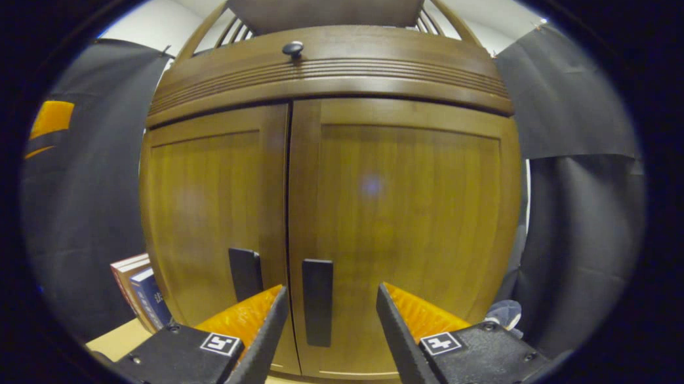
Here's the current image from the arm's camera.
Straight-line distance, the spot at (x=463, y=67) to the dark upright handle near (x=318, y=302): 38.4 cm.
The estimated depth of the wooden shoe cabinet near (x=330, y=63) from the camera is 20.7 cm.
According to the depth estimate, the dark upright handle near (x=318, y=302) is 20.9 cm from the camera.
